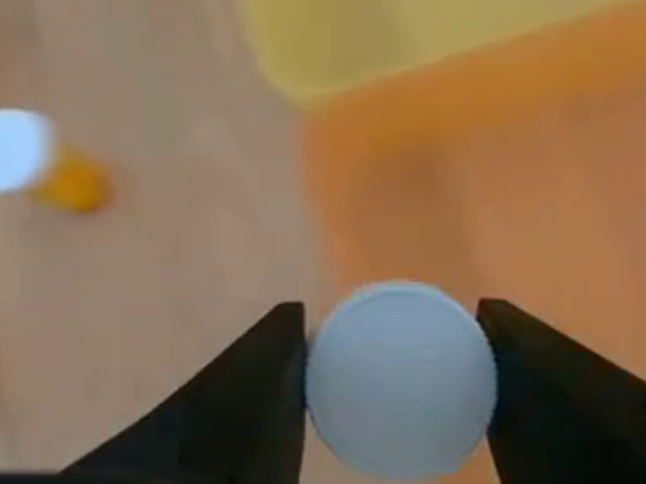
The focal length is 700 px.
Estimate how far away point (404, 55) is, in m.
0.273
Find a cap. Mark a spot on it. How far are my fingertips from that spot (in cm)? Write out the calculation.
Where the fingertips would meet: at (388, 327), depth ~ 10.9 cm
Cap: at (399, 359), depth ~ 9.7 cm
Forward = object depth - fingertip depth = 9.7 - 10.9 = -1.2 cm
Right of the fingertips ~ 0.0 cm
Down from the fingertips ~ 0.2 cm
Distance = sqrt(forward**2 + right**2 + down**2) = sqrt((-1.2)**2 + 0.0**2 + 0.2**2) = 1.2 cm
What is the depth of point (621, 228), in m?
0.256
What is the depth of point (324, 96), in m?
0.206
